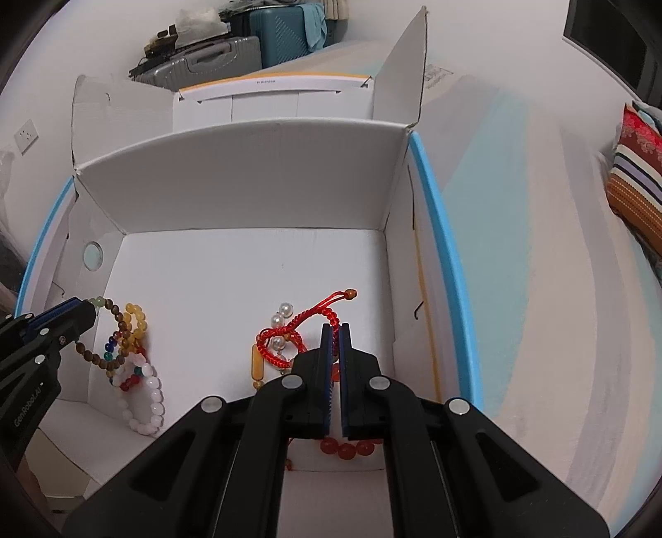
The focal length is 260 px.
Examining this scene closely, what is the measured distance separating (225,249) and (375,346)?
0.559ft

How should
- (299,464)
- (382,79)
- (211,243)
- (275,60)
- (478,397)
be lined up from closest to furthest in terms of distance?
(478,397), (299,464), (211,243), (382,79), (275,60)

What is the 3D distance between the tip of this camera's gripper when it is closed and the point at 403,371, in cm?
6.8

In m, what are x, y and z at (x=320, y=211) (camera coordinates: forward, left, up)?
(0.233, 0.016, 0.054)

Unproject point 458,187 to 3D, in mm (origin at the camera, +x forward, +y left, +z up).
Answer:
(322, -172, 118)

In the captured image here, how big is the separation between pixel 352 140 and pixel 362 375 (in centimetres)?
15.3

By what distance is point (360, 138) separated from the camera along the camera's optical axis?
16.4cm

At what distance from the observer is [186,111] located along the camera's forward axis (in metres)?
0.32

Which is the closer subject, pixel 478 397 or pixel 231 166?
pixel 478 397

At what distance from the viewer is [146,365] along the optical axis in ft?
0.55

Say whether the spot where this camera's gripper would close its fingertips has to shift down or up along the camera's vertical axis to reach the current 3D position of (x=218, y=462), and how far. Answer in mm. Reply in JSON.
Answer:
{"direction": "down", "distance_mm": 17}

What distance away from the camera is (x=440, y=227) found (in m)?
0.12

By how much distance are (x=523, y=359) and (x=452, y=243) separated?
181 mm

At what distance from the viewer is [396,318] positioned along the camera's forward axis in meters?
0.20

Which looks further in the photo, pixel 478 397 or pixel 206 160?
pixel 206 160

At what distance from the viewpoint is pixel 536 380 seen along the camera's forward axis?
0.18 m

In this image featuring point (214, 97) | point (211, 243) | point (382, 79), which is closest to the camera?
point (211, 243)

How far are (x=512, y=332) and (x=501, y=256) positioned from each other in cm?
9.5

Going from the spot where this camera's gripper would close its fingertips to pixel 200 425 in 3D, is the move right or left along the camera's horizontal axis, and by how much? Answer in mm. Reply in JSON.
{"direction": "left", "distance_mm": 41}

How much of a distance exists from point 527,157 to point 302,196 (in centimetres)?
56.8

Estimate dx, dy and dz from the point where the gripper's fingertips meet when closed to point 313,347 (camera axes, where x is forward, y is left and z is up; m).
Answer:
(0.067, 0.020, -0.025)

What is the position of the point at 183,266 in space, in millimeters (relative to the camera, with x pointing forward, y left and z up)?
(228, 159, 3)

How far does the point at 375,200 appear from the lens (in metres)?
0.22

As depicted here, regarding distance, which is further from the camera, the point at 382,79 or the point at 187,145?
the point at 382,79

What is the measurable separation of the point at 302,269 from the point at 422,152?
144mm

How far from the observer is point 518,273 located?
24.4 centimetres

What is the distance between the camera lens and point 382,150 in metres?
0.17
